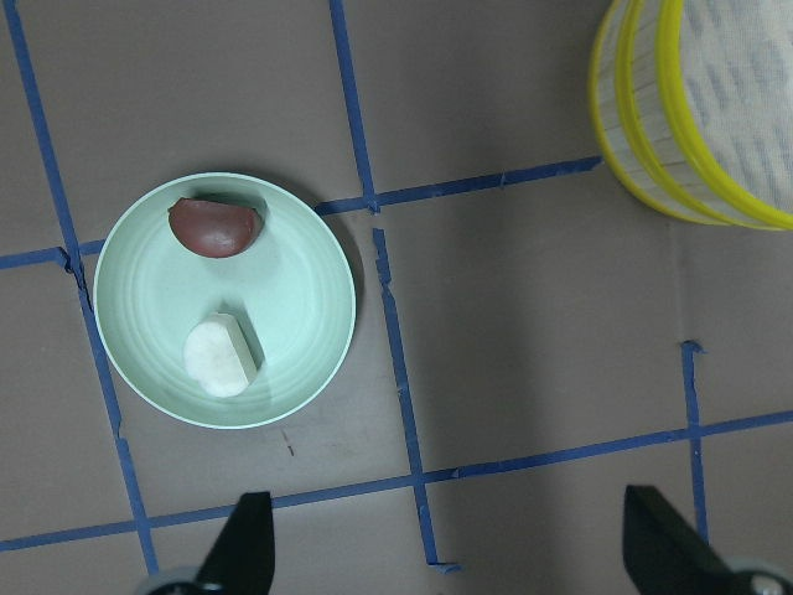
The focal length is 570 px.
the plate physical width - 0.20 metres.
